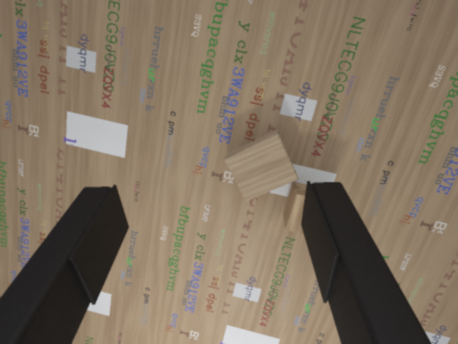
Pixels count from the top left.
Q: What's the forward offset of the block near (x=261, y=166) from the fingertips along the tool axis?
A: 7.7 in
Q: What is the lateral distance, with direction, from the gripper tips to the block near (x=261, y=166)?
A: 1.7 in right
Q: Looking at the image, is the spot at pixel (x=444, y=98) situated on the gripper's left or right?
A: Right
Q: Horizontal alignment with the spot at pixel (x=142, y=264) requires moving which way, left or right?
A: Left
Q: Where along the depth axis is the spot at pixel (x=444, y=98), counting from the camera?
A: 12.4 in
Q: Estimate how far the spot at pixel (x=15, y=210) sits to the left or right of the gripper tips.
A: 12.5 in left
